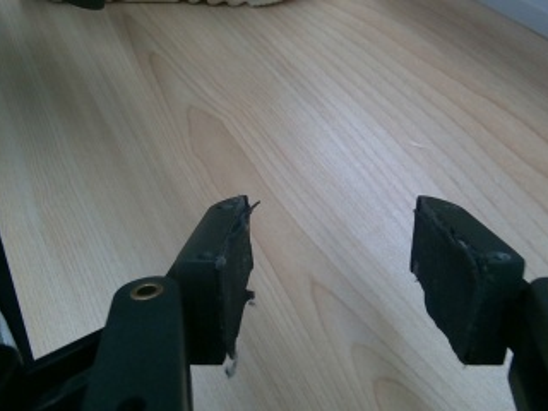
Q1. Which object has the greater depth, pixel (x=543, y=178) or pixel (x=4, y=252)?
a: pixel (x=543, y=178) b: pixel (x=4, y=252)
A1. b: pixel (x=4, y=252)

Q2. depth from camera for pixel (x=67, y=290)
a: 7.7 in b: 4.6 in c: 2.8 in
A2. a: 7.7 in

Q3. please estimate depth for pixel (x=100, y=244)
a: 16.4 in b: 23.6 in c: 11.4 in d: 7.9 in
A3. d: 7.9 in

